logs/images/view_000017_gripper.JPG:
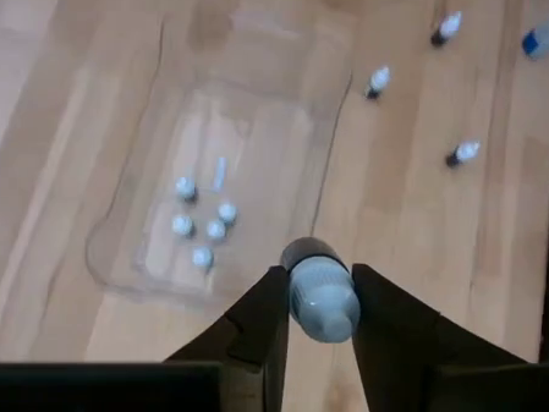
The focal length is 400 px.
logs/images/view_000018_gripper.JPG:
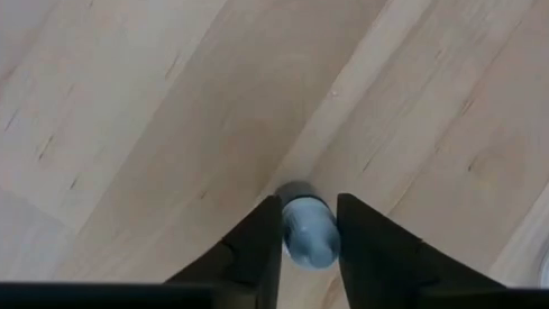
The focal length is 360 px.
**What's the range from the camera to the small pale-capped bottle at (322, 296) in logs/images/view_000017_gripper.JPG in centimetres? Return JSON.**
{"value_cm": 10}

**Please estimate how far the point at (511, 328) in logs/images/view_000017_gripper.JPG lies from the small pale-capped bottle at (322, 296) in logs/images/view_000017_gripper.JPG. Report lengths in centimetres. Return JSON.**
{"value_cm": 44}

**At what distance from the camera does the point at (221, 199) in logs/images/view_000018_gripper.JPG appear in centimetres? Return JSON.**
{"value_cm": 13}

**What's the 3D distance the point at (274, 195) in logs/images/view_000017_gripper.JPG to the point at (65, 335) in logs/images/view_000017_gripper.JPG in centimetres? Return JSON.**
{"value_cm": 24}

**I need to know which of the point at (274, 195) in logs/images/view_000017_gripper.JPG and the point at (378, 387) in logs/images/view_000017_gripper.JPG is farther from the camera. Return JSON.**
{"value": "point at (274, 195) in logs/images/view_000017_gripper.JPG"}

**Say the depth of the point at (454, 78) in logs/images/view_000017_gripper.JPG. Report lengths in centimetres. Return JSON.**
{"value_cm": 49}

